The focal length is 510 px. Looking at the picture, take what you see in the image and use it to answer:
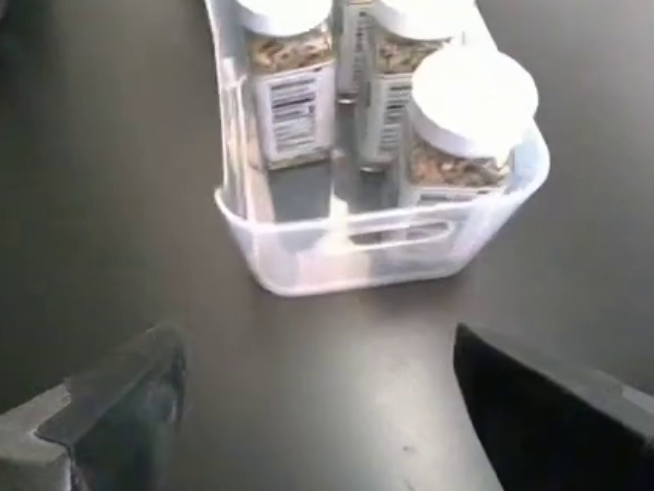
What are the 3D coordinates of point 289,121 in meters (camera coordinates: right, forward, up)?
(-0.021, 0.268, 0.065)

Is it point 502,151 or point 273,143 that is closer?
point 502,151

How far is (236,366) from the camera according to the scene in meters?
0.250

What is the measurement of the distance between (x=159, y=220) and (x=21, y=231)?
84 millimetres

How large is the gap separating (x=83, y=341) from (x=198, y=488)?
9.7cm

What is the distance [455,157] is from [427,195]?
2.3cm

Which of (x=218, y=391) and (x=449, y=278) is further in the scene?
(x=449, y=278)

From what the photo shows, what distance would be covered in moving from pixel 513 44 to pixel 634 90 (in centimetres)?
8.2

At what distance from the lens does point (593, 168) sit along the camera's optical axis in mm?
319

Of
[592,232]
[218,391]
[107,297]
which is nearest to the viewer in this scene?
[218,391]

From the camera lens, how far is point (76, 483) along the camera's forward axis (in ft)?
0.194

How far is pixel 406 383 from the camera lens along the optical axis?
25.0 centimetres

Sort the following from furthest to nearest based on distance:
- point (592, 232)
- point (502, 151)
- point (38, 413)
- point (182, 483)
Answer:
point (592, 232)
point (182, 483)
point (502, 151)
point (38, 413)

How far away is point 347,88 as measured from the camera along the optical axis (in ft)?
1.060

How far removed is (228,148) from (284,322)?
11.8cm

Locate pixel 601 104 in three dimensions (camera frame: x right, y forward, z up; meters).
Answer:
(0.175, 0.345, 0.091)

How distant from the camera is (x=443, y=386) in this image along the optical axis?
250 mm

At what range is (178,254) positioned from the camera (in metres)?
0.280

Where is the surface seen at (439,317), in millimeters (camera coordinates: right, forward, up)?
(57, 268, -37)

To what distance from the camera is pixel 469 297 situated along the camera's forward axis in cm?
27.4

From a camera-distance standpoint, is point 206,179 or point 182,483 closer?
point 182,483

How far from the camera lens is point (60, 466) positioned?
5.6 cm

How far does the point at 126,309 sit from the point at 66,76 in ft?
0.639
